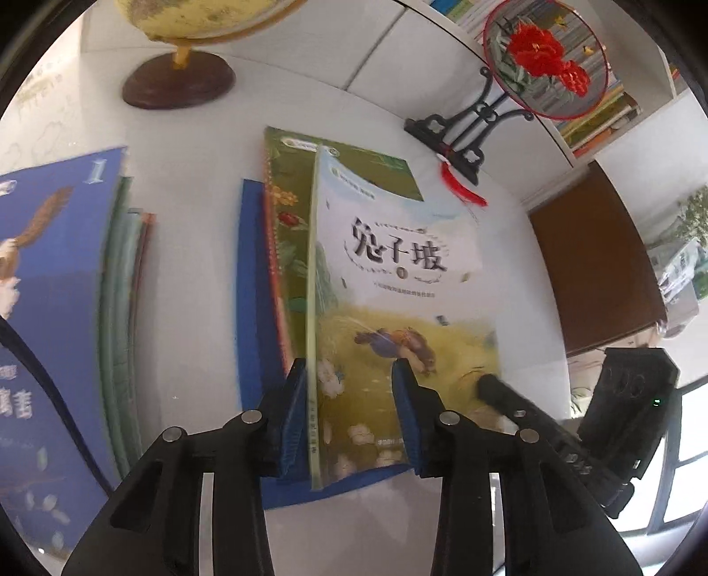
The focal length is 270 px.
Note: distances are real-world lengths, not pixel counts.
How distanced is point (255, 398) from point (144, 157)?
0.662ft

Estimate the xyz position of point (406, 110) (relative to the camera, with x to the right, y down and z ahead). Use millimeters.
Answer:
(90, -298, 357)

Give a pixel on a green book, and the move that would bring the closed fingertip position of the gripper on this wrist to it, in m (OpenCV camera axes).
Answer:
[288,213], offset (-0.043, -0.092, 0.049)

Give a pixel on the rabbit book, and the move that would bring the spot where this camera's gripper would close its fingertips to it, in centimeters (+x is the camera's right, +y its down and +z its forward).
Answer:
[398,284], offset (3.2, -4.2, 5.0)

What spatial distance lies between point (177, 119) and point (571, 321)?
2.273ft

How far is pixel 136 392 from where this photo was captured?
107 millimetres

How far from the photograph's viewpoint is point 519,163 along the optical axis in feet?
1.409

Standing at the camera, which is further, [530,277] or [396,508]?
[530,277]

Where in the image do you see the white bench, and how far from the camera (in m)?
(190, 186), 0.164 m

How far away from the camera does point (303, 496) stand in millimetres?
129

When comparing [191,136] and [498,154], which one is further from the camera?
[498,154]

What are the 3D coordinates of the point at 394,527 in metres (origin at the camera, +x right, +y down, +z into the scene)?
(0.033, 0.173, 0.146)

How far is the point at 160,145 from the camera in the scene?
0.522 ft

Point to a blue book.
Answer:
[255, 310]

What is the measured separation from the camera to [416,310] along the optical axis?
172mm

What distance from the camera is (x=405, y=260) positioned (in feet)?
0.643

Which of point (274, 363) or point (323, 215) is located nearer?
point (274, 363)

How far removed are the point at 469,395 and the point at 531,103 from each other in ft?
1.323

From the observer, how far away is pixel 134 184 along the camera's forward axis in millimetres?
140

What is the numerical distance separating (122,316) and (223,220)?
0.096 m

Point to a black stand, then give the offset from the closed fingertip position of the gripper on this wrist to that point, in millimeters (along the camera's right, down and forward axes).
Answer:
(460, 133), offset (174, -291, 219)

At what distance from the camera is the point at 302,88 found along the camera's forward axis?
0.277 metres
